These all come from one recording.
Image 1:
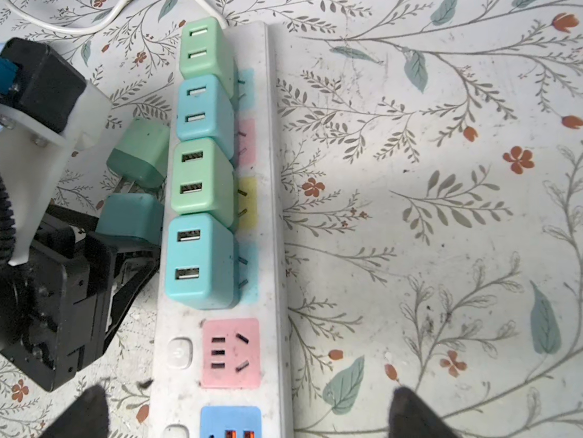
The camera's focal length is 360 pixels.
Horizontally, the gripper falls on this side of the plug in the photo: right
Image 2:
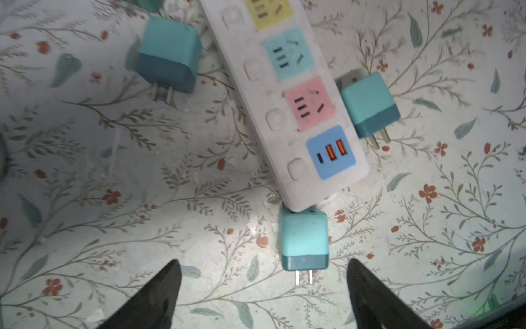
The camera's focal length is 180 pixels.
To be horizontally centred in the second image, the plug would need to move left.
